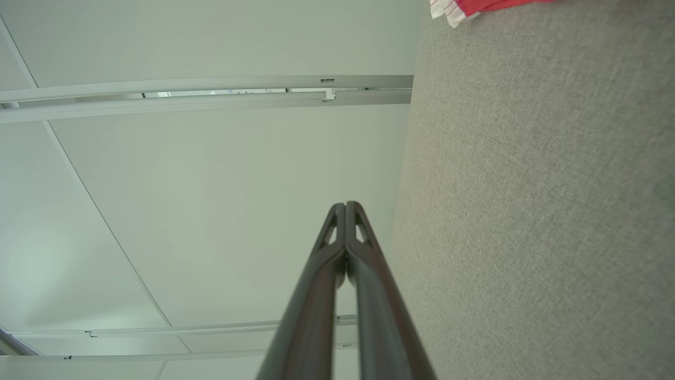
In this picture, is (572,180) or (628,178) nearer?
(628,178)

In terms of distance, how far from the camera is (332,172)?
80.6 centimetres

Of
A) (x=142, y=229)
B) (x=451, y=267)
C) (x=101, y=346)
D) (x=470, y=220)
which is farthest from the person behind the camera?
(x=101, y=346)

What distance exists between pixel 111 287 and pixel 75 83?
790 mm

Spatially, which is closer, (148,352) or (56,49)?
(56,49)

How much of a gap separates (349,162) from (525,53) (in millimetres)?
640

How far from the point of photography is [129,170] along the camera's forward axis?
2.452 feet

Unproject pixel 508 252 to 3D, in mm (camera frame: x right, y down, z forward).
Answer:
(118, 43, 179)

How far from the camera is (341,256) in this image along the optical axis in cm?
7.9

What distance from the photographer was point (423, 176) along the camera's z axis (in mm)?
326

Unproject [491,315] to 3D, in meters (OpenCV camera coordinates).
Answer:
(0.119, 0.097, 0.200)

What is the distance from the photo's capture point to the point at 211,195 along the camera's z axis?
816 millimetres

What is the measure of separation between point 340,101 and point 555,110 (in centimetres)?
60.0

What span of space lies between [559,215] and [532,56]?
95 mm

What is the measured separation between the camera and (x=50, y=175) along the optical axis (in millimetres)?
724

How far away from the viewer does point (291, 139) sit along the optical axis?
742 mm

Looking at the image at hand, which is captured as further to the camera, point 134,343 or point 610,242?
point 134,343

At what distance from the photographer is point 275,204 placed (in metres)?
0.852

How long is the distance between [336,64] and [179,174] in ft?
1.814

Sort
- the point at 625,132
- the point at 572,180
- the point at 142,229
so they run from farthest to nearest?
the point at 142,229
the point at 572,180
the point at 625,132

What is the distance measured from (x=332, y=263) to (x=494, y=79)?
19.1cm

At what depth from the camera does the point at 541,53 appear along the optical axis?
0.478ft

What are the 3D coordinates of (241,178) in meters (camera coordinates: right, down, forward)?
(-0.293, -0.035, 0.793)
